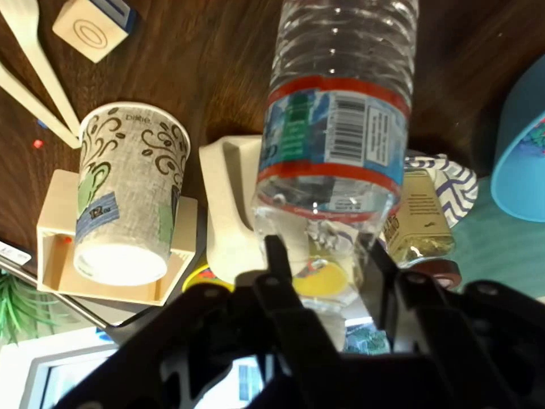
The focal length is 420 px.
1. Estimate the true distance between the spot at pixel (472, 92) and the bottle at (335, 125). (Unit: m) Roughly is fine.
0.23 m
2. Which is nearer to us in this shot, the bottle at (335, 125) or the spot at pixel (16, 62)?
the bottle at (335, 125)
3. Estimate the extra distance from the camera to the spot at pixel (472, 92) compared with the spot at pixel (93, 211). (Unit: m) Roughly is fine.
0.07 m
